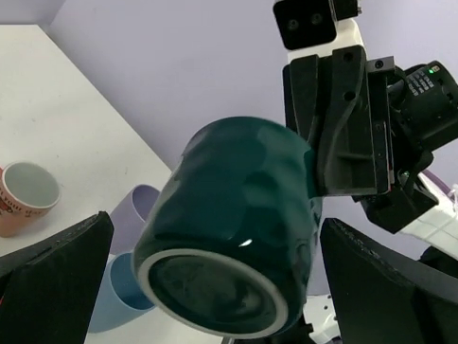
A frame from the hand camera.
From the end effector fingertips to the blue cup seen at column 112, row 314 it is thirty-four centimetres.
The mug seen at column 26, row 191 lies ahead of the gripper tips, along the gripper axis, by twenty-one centimetres.
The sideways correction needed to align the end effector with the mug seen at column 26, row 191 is twenty-six centimetres to the left.
